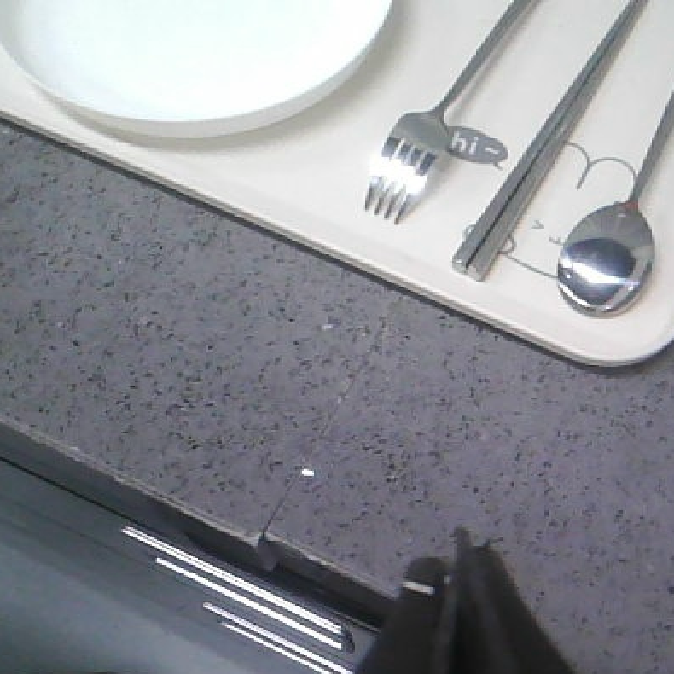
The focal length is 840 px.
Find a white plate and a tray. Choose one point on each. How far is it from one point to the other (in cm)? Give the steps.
White plate: at (147, 67), depth ≈ 38.1 cm
Tray: at (290, 178), depth ≈ 36.0 cm
Gap across the image ≈ 8.7 cm
Depth gap = 38.1 − 36.0 = 2.1 cm
Distance = √(gap across the image² + depth gap²) = √(8.7² + 2.1²) = 8.9 cm
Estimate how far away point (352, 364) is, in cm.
32.6
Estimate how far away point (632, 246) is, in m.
0.335
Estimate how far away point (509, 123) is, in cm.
37.9
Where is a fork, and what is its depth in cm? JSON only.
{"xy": [420, 137], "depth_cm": 35.6}
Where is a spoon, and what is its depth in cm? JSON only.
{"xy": [606, 260], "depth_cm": 33.5}
